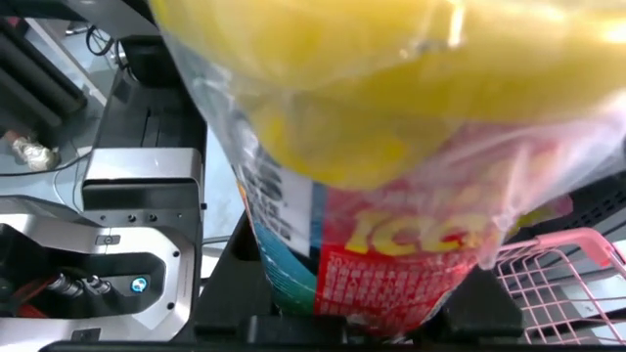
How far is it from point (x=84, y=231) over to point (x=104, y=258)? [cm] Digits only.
4.1

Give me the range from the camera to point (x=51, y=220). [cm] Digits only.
35.5

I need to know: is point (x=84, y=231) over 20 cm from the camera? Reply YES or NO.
YES

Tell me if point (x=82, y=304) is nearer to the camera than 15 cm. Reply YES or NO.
NO

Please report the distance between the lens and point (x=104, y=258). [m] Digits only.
0.368

